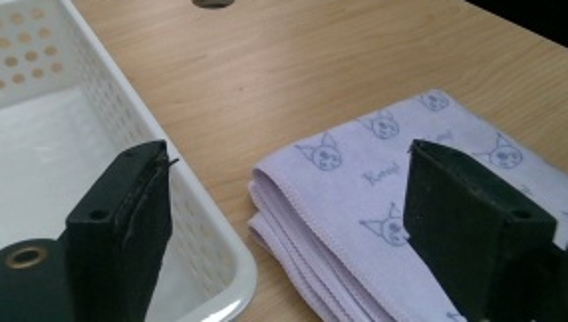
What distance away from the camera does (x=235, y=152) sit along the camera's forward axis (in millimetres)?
310

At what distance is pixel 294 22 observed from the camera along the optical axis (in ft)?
1.478

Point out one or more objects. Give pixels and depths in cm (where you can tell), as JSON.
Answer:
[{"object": "cloth", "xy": [340, 197], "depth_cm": 25.1}, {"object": "basket", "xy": [229, 271]}]

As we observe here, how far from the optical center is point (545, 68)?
414 mm

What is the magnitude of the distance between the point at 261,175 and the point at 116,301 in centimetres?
18.6

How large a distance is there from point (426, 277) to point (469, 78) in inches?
9.22

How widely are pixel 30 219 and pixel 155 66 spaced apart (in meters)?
0.180

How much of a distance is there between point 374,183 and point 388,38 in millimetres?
227

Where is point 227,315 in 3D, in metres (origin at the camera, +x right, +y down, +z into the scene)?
(-0.019, 0.050, 0.141)

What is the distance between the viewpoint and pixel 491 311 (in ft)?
0.252

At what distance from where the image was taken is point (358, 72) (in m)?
0.391

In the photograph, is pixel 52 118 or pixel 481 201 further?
pixel 52 118

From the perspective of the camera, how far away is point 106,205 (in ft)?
0.234

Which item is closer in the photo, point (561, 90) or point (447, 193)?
point (447, 193)

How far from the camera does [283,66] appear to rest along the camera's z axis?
39.2 centimetres

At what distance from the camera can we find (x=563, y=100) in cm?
38.0

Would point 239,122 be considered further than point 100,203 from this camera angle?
Yes

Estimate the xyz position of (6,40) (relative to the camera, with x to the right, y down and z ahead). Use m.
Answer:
(-0.206, -0.089, 0.299)
